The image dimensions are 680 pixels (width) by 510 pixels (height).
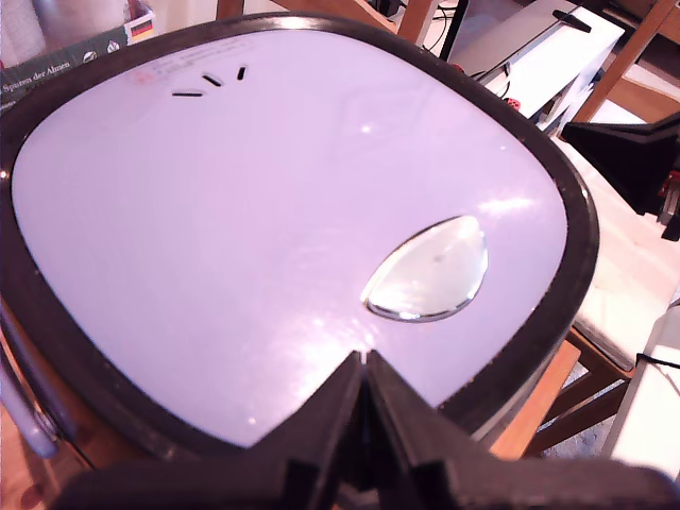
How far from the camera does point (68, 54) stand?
1.510 feet

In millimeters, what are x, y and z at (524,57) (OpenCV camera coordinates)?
(523, -571, 1404)

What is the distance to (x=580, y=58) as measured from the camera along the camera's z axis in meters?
1.48

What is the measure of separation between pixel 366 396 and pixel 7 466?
29.0 cm

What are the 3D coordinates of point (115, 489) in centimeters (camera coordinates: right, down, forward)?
(-2.6, 2.7, 5.5)

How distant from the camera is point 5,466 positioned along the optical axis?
292mm

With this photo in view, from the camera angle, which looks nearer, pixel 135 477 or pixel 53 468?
pixel 135 477

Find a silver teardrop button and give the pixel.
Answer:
(428, 271)

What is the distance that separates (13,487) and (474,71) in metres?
1.32

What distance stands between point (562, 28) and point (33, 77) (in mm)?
1608

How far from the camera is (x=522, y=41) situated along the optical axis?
144.2cm

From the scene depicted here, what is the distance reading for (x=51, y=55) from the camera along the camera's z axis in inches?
17.64

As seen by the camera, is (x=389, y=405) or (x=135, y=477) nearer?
(x=135, y=477)

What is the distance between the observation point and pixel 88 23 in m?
0.46

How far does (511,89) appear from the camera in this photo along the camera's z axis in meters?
1.29

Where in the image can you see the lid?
[265,213]

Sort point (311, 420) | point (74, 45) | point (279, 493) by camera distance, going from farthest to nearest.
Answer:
point (74, 45) > point (311, 420) > point (279, 493)

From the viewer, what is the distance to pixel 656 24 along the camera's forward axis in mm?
847
